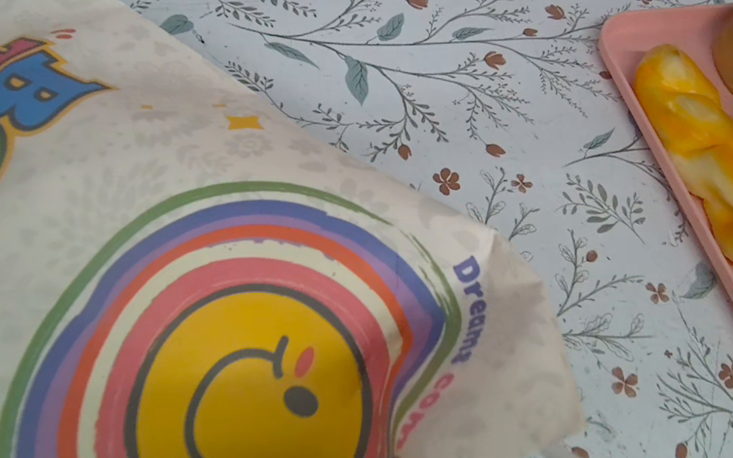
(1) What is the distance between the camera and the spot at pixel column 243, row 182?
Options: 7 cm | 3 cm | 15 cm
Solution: 15 cm
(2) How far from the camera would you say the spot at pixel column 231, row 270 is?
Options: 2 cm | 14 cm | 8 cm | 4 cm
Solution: 14 cm
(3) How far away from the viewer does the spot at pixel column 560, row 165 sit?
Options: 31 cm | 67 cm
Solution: 31 cm
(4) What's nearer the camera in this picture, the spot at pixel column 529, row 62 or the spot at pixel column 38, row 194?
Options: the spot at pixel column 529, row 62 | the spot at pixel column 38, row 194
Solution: the spot at pixel column 38, row 194
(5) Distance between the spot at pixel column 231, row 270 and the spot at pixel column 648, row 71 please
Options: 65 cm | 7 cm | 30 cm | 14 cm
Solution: 30 cm
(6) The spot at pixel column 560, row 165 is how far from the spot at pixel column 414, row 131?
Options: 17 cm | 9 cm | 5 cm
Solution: 9 cm
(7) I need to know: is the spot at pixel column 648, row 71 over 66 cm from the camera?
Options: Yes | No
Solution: No
